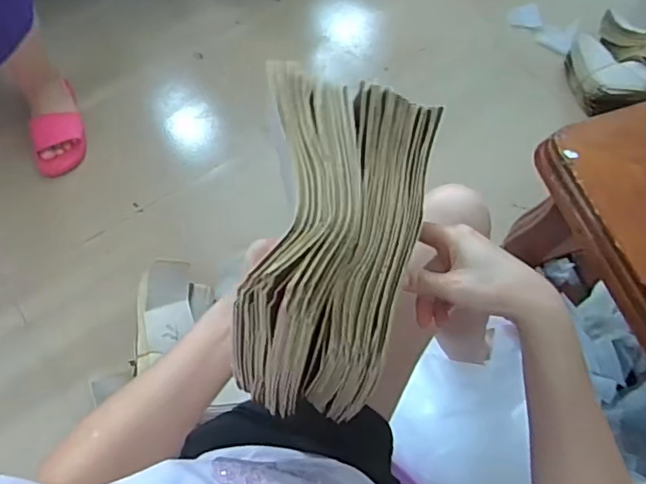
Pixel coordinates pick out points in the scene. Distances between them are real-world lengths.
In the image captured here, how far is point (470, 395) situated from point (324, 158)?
20.67 inches

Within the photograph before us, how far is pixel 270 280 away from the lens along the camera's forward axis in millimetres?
360

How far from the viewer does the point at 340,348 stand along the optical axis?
1.226ft

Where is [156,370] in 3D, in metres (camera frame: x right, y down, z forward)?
(-0.135, 0.104, 0.451)

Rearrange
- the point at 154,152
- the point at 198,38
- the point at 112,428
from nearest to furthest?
the point at 112,428, the point at 154,152, the point at 198,38

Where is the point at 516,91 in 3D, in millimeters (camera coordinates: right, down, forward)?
(484, -376, 1370)

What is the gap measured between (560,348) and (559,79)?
107.4 cm

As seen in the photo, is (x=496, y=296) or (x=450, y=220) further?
(x=450, y=220)

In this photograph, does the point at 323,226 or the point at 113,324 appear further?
the point at 113,324

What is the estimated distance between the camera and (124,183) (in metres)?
1.157

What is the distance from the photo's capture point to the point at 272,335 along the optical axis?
1.235 feet

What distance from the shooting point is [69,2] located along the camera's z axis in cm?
135.8

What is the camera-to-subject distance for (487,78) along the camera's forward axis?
1.428 meters

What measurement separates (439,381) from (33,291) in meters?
0.761

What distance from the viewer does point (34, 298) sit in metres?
1.044

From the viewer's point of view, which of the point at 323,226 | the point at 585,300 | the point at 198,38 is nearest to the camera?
the point at 323,226

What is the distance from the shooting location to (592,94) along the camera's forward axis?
46.43 inches

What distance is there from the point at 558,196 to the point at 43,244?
935mm

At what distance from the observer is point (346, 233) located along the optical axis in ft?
1.274

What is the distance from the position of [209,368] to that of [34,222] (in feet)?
2.675

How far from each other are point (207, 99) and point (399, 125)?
3.074 ft

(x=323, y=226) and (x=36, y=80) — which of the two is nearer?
(x=323, y=226)

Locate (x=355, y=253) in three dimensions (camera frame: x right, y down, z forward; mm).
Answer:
(23, 8, 394)
